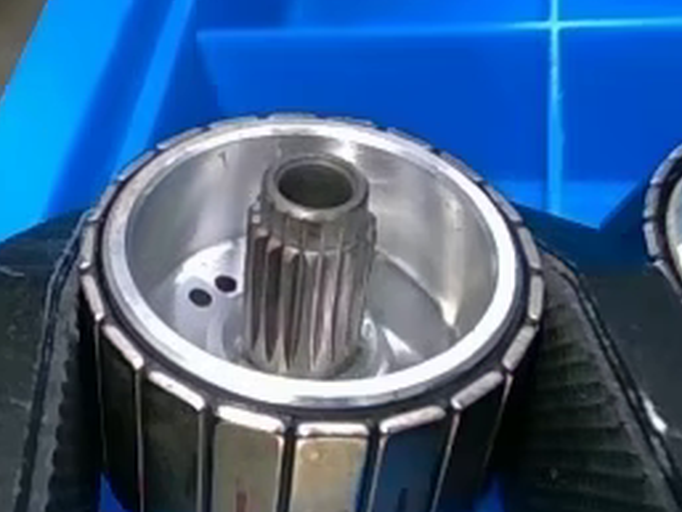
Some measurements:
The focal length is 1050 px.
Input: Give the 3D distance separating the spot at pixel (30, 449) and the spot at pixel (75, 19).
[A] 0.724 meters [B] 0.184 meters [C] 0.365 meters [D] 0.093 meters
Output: [D]
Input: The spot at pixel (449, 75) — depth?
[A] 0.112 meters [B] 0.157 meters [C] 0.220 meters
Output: [B]
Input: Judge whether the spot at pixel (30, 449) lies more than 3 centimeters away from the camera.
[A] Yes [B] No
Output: [A]
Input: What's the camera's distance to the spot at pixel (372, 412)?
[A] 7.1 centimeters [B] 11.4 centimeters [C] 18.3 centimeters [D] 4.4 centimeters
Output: [A]
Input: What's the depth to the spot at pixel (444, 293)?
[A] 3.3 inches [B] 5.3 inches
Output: [A]
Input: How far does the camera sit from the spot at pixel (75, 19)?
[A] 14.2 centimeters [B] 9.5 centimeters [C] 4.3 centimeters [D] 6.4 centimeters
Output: [A]
